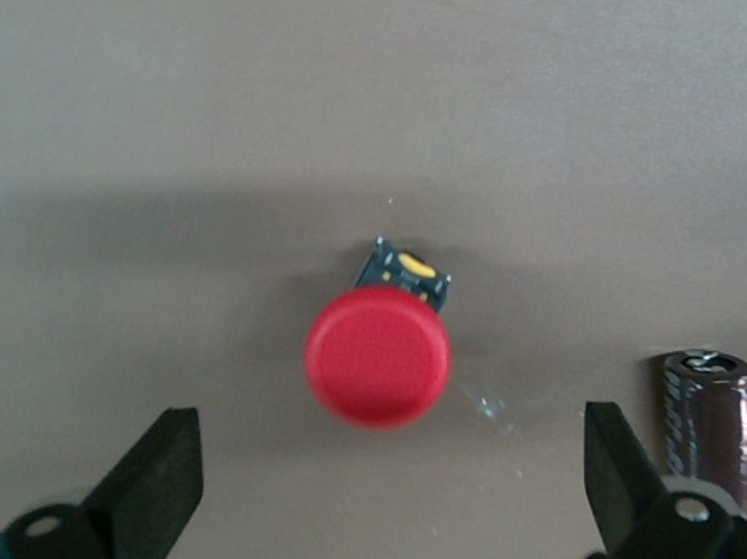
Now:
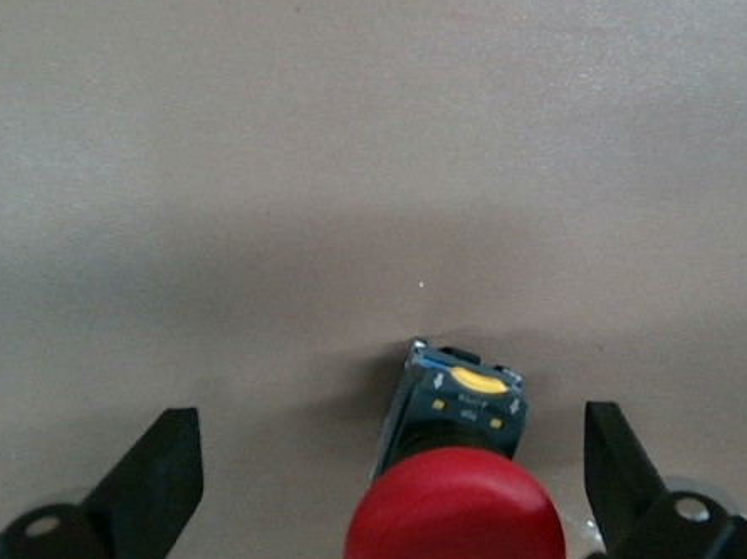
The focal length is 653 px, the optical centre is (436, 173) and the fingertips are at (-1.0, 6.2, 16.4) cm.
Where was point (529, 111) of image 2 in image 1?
[494, 86]
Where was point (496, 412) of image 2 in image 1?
[425, 288]
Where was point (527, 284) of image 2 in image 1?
[469, 215]
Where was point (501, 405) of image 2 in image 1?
[429, 284]
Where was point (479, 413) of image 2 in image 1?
[413, 287]
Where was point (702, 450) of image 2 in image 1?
[579, 362]
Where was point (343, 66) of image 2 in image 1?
[361, 27]
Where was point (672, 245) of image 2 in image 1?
[583, 207]
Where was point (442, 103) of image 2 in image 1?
[430, 68]
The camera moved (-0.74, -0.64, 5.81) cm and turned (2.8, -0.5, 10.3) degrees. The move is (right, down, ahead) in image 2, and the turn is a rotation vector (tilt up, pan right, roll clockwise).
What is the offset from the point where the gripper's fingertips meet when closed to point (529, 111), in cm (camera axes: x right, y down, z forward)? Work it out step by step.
Same point in image 1: (494, 86)
Lens distortion: small
Corrected for the turn = (494, 86) rotated by (-2.8, 0.5, -10.3) degrees = (486, 109)
Disparity in x = 486 - 529 = -43 px
Pixels from centre = 486 - 436 = 50 px
Depth = (focal length * move right - pixels from centre * move ahead) / disparity = (653 * (-0.74) - 50 * 5.81) / (-43) = (-483.22 - 290.5) / (-43) = -773.72 / (-43) = 18.0 cm
Right of the camera = (x - centre x) * depth / focal length = (529 - 436) * 18.0 / 653 = 2.6 cm
Down from the camera = (y - centre y) * depth / focal length = (111 - 173) * 18.0 / 653 = -1.7 cm
Offset = (right, down, depth) - fingertips = (2.6, -1.7, 18.0) - (-1.0, 6.2, 16.4) = (3.6, -7.9, 1.6) cm
Between the fingers? no
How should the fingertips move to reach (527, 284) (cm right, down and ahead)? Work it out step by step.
Same point in image 1: (469, 215)
Lens distortion: small
Corrected for the turn = (469, 215) rotated by (-2.8, 0.5, -10.3) degrees = (485, 240)
Disparity in y = 240 - 284 = -44 px
Pixels from centre = 240 - 173 = 67 px
Depth = (focal length * move down - pixels from centre * move ahead) / disparity = (653 * (-0.64) - 67 * 5.81) / (-44) = (-417.92 - 389.27) / (-44) = -807.19 / (-44) = 18.3 cm
Right of the camera = (x - centre x) * depth / focal length = (527 - 436) * 18.3 / 653 = 2.6 cm
Down from the camera = (y - centre y) * depth / focal length = (284 - 173) * 18.3 / 653 = 3.1 cm
Offset = (right, down, depth) - fingertips = (2.6, 3.1, 18.3) - (-1.0, 6.2, 16.4) = (3.6, -3.1, 1.9) cm
Between the fingers? no
